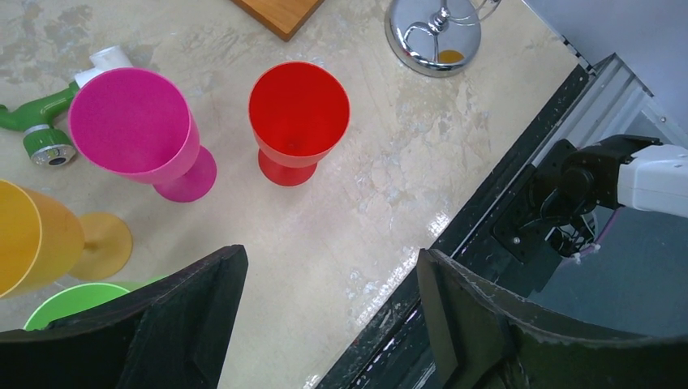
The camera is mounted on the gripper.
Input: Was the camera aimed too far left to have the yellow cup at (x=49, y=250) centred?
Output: No.
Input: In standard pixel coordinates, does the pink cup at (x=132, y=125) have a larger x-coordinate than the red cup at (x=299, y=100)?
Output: No.
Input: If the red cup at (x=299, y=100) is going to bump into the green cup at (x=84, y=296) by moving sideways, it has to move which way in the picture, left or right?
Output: Left.
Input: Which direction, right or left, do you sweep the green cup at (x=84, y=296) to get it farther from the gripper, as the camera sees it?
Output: Left.
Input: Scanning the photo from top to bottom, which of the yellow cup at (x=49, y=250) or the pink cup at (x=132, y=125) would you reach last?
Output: The yellow cup.
